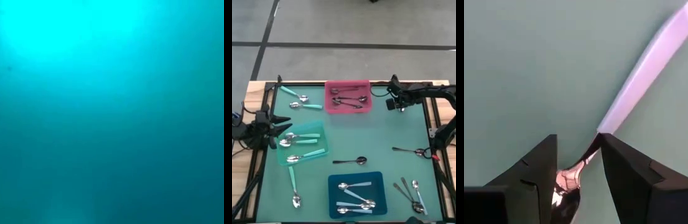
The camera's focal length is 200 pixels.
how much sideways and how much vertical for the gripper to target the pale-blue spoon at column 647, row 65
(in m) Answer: right: 0.036 and up: 0.040
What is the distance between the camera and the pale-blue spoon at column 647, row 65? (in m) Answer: 0.117
